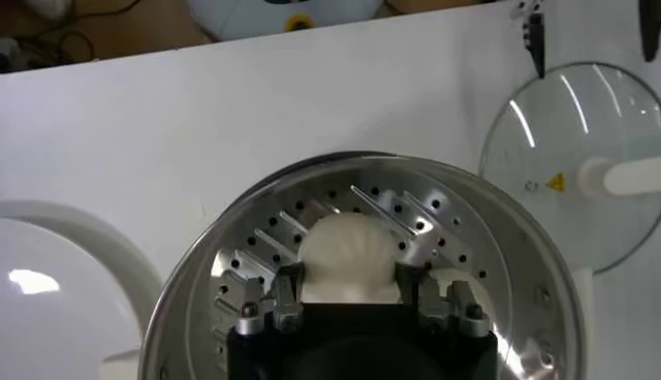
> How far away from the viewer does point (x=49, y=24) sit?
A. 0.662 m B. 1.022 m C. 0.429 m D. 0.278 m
B
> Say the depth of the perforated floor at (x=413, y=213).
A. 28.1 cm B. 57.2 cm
A
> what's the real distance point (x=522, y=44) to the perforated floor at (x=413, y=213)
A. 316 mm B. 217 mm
A
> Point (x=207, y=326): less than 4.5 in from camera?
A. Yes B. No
B
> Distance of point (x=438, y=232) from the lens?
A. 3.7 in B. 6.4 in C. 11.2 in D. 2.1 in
C
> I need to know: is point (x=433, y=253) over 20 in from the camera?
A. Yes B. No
B
